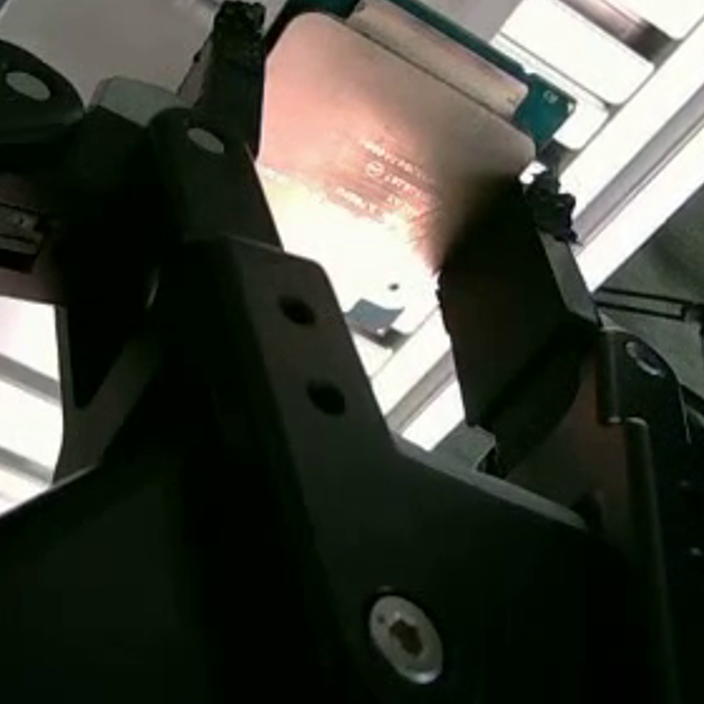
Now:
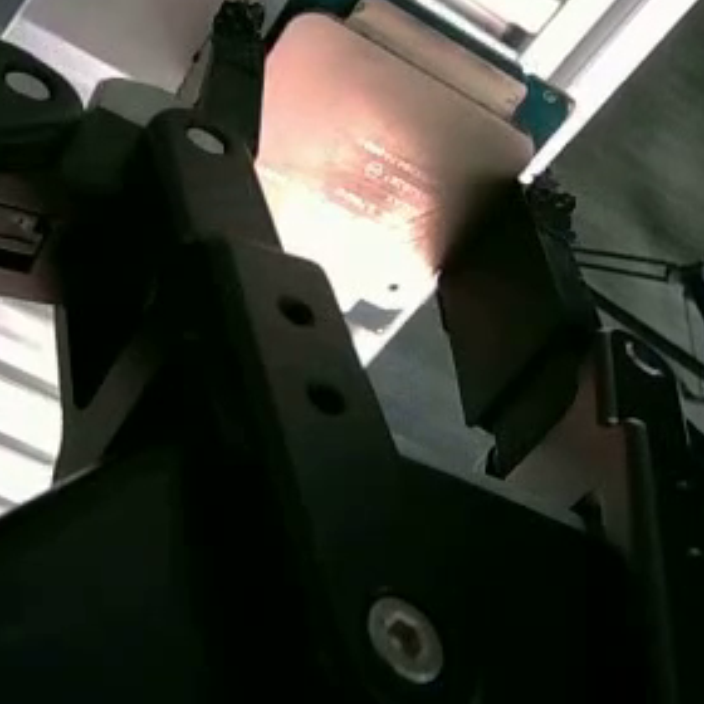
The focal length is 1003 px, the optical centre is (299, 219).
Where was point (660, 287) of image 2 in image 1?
[675, 325]
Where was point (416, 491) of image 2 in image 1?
on the gripper
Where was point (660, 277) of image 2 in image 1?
[675, 316]
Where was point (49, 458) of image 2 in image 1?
hidden
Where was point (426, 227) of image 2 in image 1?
moved
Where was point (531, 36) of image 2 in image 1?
[572, 152]
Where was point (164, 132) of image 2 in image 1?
on the gripper
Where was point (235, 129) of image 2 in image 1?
on the gripper
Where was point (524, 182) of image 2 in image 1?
on the gripper
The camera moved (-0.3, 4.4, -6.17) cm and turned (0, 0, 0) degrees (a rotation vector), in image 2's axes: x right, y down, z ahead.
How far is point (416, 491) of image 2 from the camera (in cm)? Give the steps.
Match in image 1: it moves with the camera, so can't triangulate
Estimated depth ≈ 7.4 cm
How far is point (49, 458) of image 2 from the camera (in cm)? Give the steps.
Match in image 1: hidden, so can't triangulate
Estimated depth ≈ 46.8 cm
